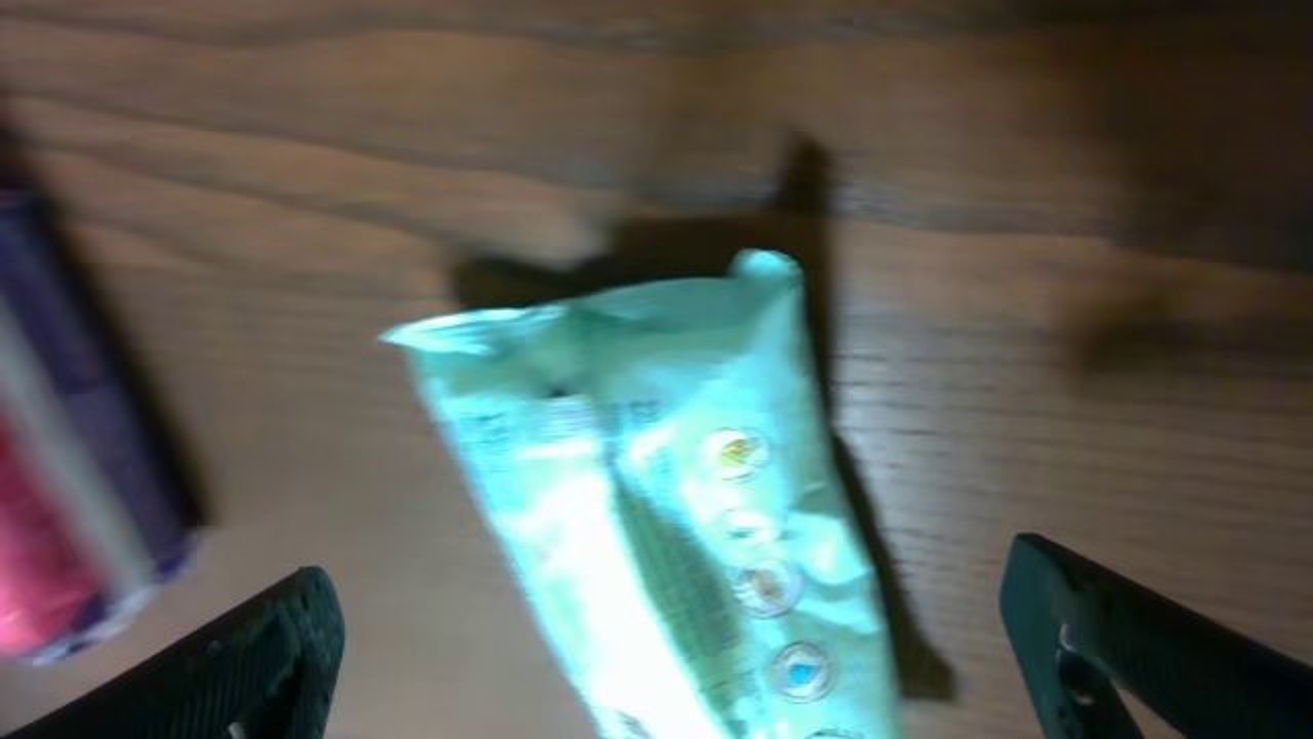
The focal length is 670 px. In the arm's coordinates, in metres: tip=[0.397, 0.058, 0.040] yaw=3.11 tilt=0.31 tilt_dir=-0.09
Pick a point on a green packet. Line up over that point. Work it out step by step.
Green packet: at (622, 401)
Going straight down, the gripper lands at: (694, 509)
Offset right in the image ≈ -0.013 m
Offset up in the image ≈ 0.020 m
Image right, in the arm's axes = (cos(yaw), sin(yaw)) = (cos(3.11), sin(3.11)) = (-1.000, 0.032)
Image up, in the arm's axes = (-sin(yaw), cos(yaw)) = (-0.032, -1.000)
Move = offset right · image right + offset up · image up = -0.013 · (-1.000, 0.032) + 0.020 · (-0.032, -1.000) = (0.012, -0.020) m
Target = tip + move = (0.397, 0.058) + (0.012, -0.020) = (0.409, 0.038) m
Distance to move = √(0.012² + (-0.020)²) = 0.023 m
Lined up already (within 0.02 m)? 0.023 ≥ 0.02, so no
